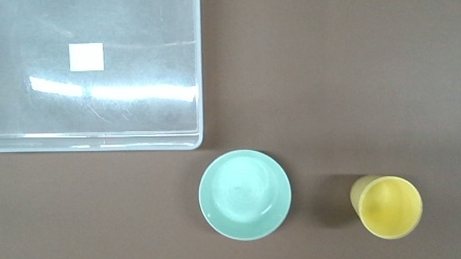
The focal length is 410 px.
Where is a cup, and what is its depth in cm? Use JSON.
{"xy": [386, 200], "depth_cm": 55.6}
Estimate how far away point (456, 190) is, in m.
0.571
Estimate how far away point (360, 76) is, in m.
0.549
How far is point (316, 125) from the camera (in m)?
0.557
